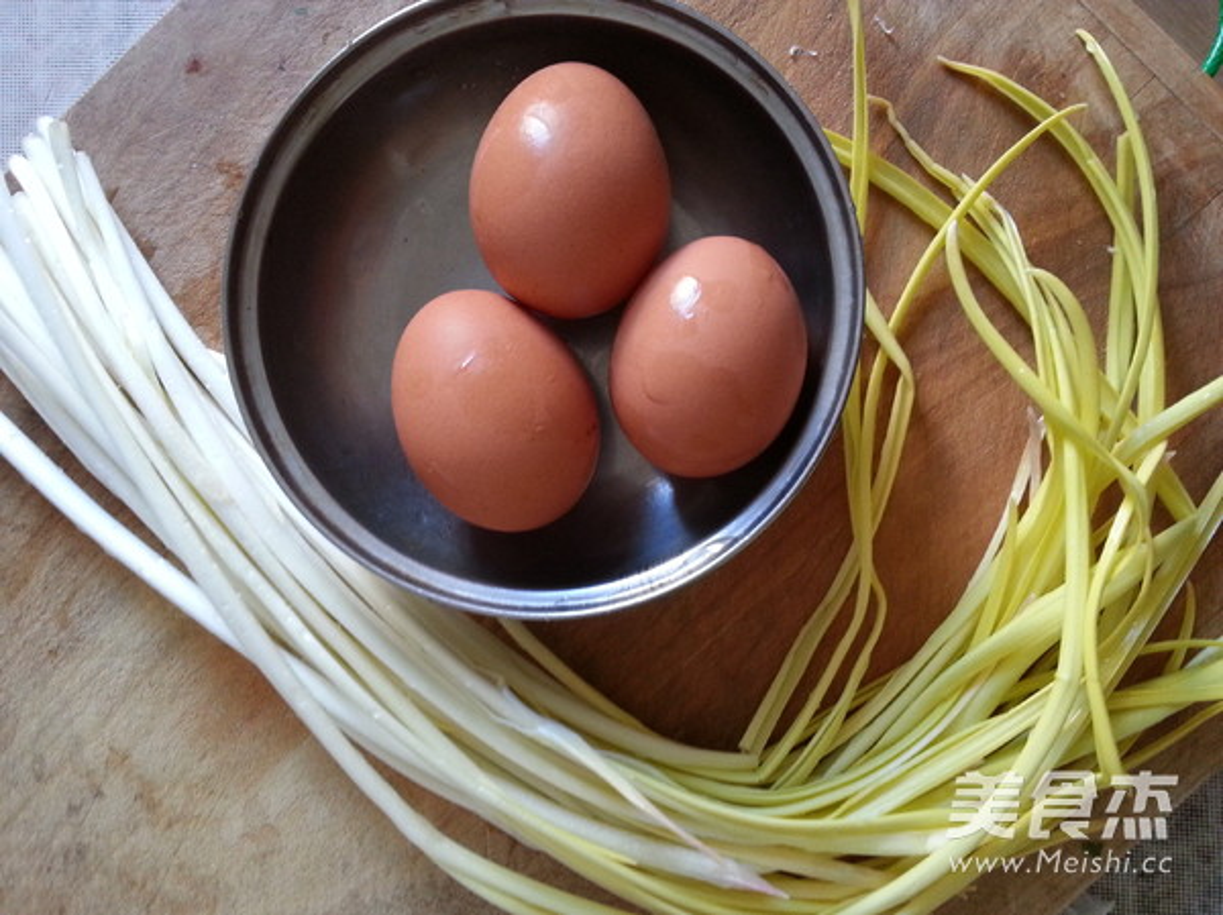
Is the width of the brown egg @ (x=569, y=192) above 9cm? Return JSON.
Answer:
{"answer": false}
